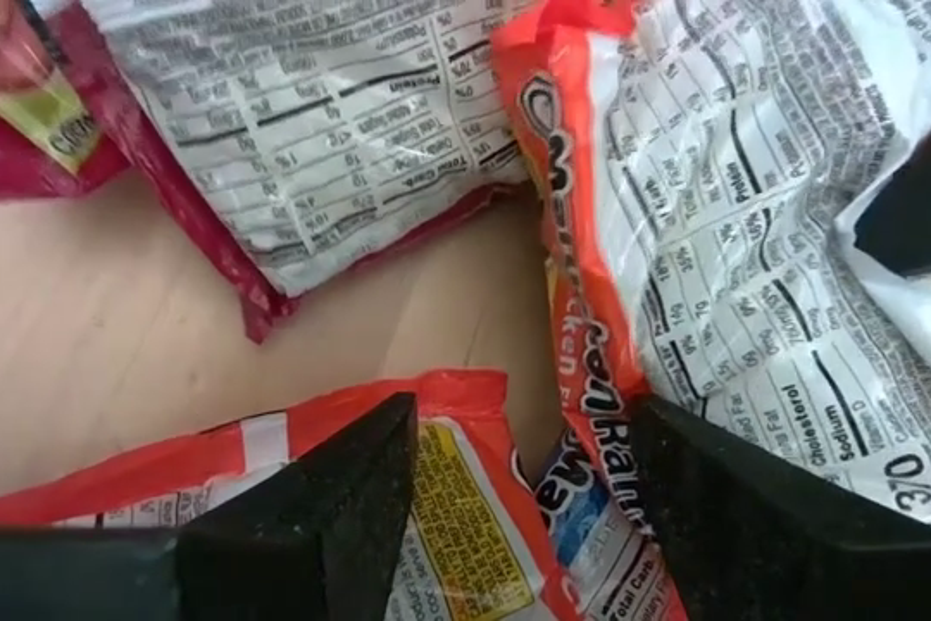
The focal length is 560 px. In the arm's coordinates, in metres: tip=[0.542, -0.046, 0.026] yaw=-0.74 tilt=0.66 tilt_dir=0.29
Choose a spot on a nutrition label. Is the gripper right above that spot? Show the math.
Nutrition label: pixel (321, 102)
Spot straight below the gripper: (500, 415)
Gap right in the picture: about -0.042 m
Gap up in the picture: about 0.054 m
Picture right, in the arm's axes = (cos(yaw), sin(yaw)) = (cos(-0.74), sin(-0.74)) = (0.738, -0.674)
Picture up, in the arm's axes = (-sin(yaw), cos(yaw)) = (0.674, 0.738)
Move = gap right * picture right + gap up * picture up = -0.042 * (0.738, -0.674) + 0.054 * (0.674, 0.738) = (0.005, 0.068) m
New position = tip + move = (0.542, -0.046) + (0.005, 0.068) = (0.547, 0.022) m
Distance to move = sqrt(0.005^2 + 0.068^2) = 0.068 m
Lined up (within 0.02 m)? 0.068 >= 0.02, so no
